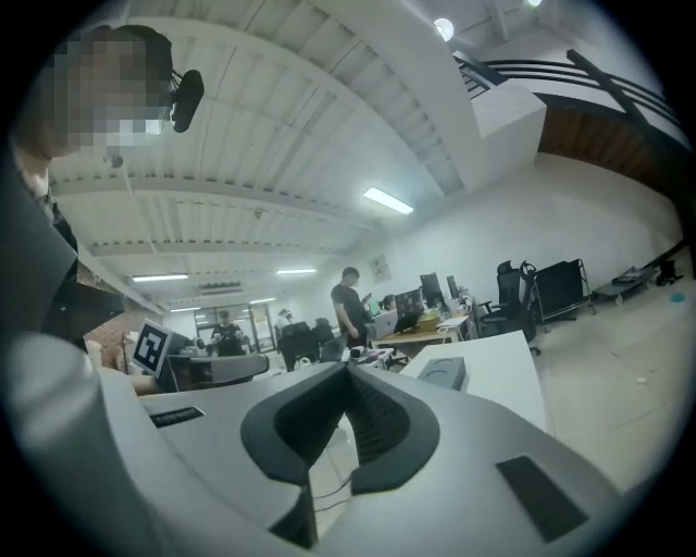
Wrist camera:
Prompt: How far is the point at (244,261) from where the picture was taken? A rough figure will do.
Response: 424 centimeters

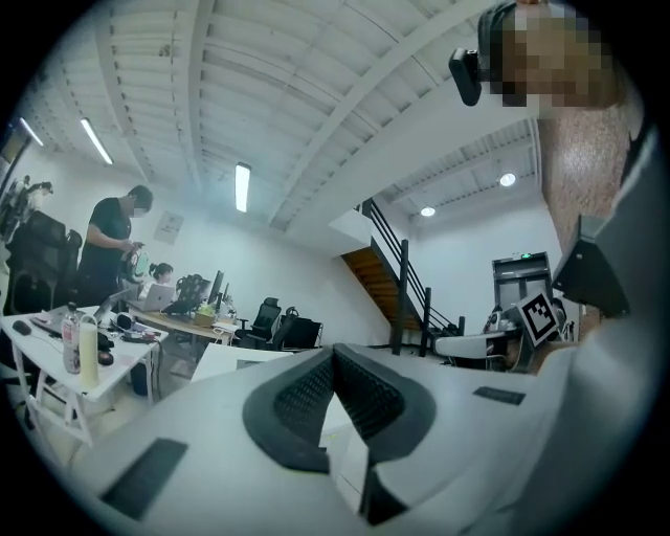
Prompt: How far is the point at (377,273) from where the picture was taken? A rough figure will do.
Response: 501 centimeters

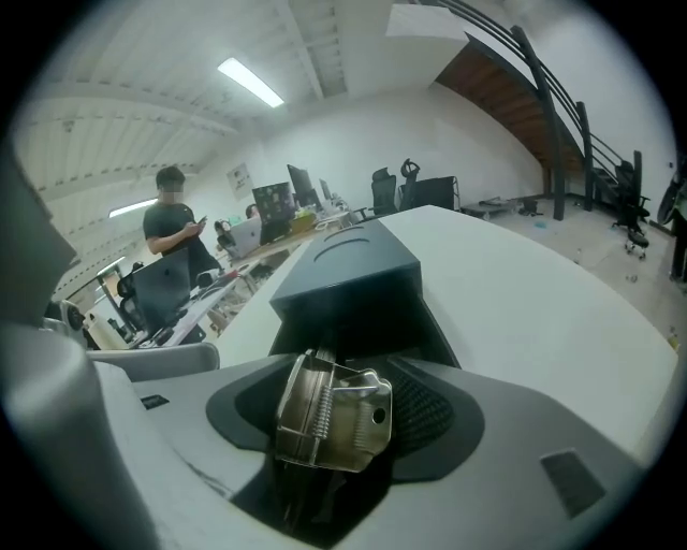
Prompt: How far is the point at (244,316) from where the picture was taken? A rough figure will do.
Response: 33 centimeters

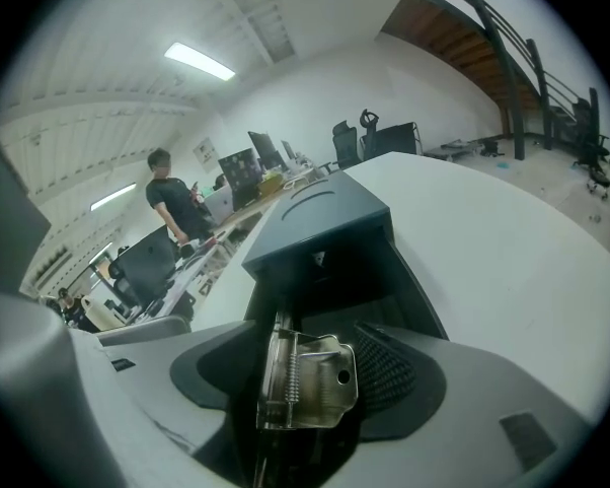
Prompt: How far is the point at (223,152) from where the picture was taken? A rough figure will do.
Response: 283 centimeters

